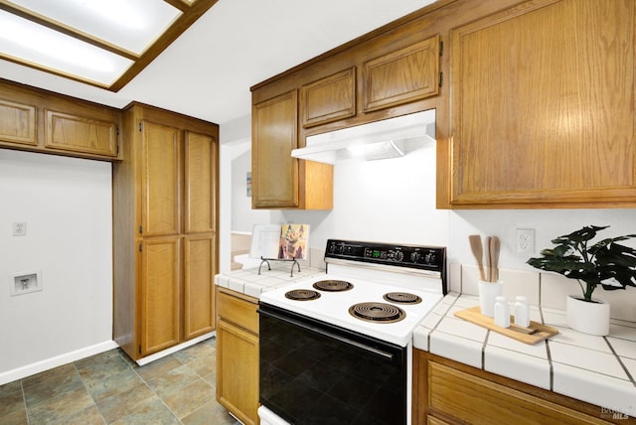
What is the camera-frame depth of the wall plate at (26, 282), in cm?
228.9
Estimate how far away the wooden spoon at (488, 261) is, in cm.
117.5
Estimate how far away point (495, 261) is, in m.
1.163
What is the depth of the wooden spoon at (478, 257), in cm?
122.4
